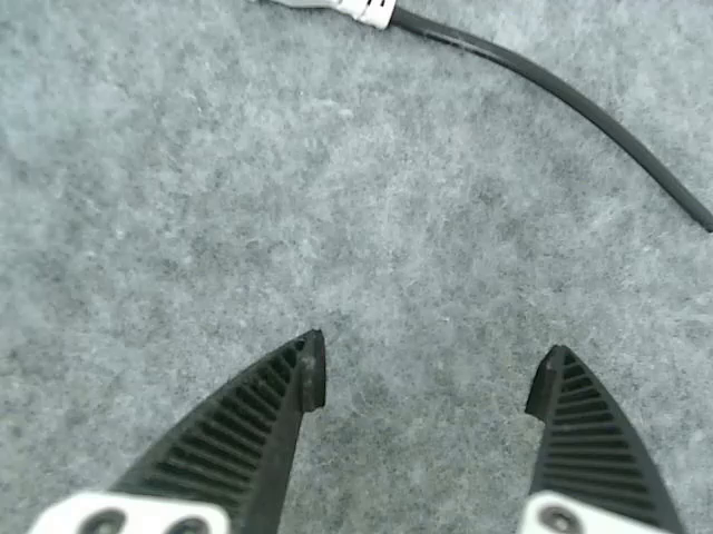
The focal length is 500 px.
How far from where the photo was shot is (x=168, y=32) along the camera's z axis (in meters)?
0.122

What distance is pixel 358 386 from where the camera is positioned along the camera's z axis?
133 mm

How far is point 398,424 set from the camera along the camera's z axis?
13.6 cm

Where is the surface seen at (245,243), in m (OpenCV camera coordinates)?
(-0.031, -0.006, 0.126)

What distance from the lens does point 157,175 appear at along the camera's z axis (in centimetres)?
12.1

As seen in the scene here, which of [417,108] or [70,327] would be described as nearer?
[70,327]

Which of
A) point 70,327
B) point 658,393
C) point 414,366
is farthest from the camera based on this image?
point 658,393

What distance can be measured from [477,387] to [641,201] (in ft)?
0.255

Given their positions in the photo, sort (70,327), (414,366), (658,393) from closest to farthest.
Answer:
(70,327) → (414,366) → (658,393)

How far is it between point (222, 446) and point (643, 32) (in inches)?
6.59

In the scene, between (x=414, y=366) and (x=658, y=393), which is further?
(x=658, y=393)

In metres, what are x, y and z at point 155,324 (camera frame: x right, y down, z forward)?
(-0.051, 0.014, 0.121)

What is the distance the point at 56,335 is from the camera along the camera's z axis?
11.6 centimetres

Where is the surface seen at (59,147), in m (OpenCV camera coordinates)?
(-0.071, -0.028, 0.116)

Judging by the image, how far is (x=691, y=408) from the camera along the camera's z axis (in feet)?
0.527

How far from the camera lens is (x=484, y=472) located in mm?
142

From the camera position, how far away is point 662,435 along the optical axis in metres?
0.158

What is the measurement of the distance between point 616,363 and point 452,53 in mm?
104

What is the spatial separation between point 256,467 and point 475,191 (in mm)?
95

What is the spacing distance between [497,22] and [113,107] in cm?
10.5

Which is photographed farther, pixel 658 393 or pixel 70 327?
pixel 658 393

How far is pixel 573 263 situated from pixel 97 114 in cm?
13.3

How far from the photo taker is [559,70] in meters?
0.149
